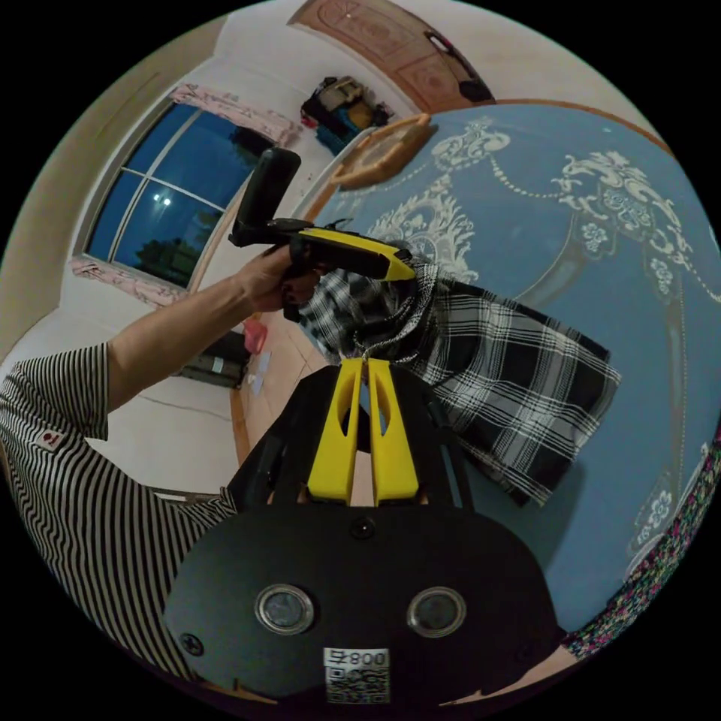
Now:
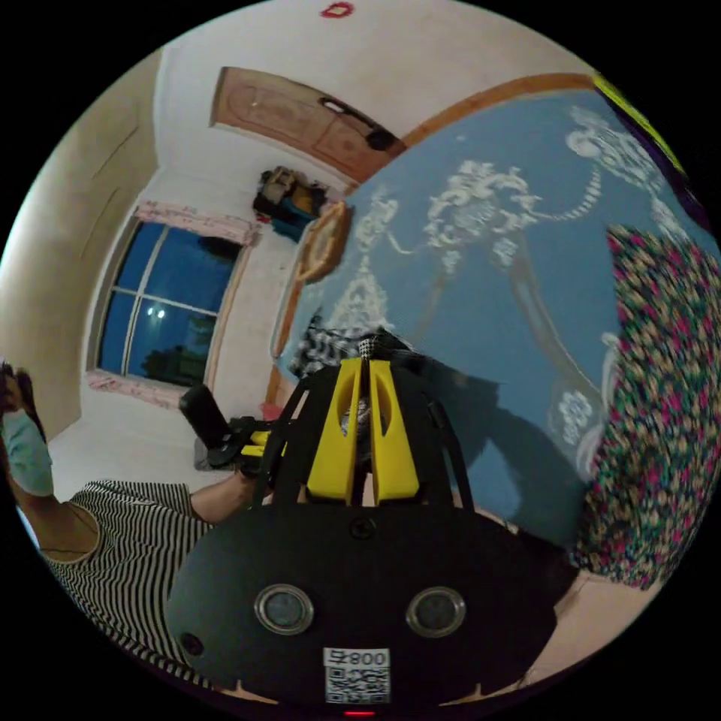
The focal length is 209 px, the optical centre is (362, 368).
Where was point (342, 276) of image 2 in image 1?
[399, 189]
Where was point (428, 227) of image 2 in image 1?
[560, 181]
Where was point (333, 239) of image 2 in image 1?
[400, 145]
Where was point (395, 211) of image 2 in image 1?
[505, 145]
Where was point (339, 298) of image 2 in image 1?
[387, 213]
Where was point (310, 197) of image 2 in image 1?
[370, 116]
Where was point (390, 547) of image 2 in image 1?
on the gripper
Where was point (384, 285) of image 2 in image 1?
[474, 216]
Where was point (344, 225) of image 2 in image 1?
[420, 136]
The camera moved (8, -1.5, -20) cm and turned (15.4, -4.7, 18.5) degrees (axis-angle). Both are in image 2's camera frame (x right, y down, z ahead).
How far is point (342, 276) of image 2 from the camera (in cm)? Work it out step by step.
Same point in image 1: (399, 189)
Lens distortion: too large to triangulate
Estimated depth ≈ 75.1 cm
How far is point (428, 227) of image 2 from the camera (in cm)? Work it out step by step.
Same point in image 1: (560, 181)
Lens distortion: too large to triangulate
Estimated depth ≈ 42.8 cm
